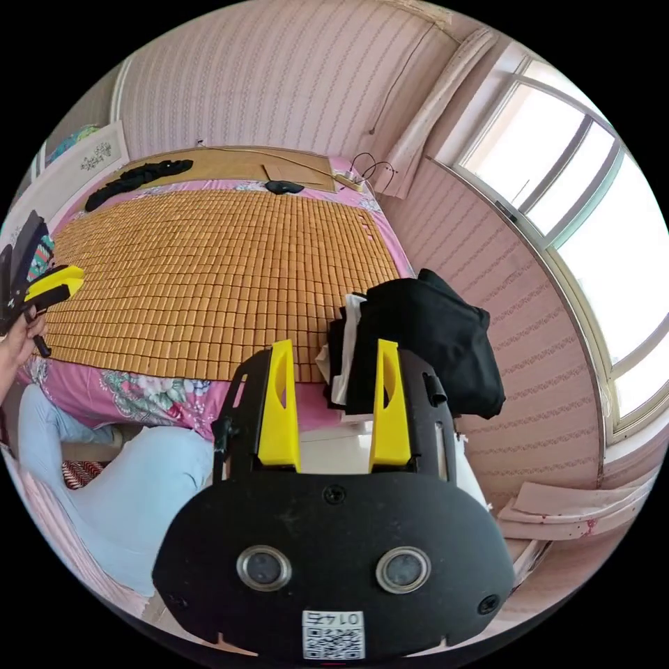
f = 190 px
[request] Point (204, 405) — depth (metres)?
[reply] around 0.343 metres
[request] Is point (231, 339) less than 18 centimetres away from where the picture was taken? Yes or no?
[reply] no
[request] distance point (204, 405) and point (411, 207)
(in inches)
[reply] around 70.7 inches
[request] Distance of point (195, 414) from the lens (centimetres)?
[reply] around 33.1 centimetres
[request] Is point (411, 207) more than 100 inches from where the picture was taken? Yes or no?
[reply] no
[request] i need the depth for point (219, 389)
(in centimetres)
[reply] around 36.2 centimetres
